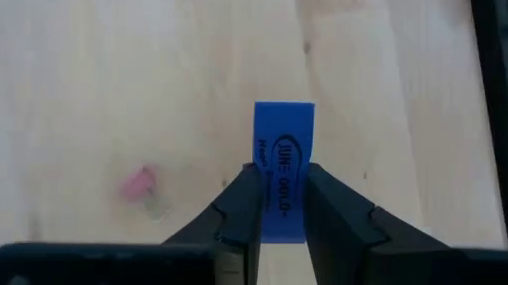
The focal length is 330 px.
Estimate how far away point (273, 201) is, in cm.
9.9
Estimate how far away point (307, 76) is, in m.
0.16
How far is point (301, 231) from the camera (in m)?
0.09
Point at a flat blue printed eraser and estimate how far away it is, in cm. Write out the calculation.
Position in the image: (283, 164)
Edges: (279, 243), (284, 102)
Span in the image = √((284 − 279)² + (243 − 102)²) = 141 px
Real span ≈ 4.3 cm
Distance = focal length × real span ÷ span in the image = 330 × 4.3 ÷ 141 = 10.1 cm
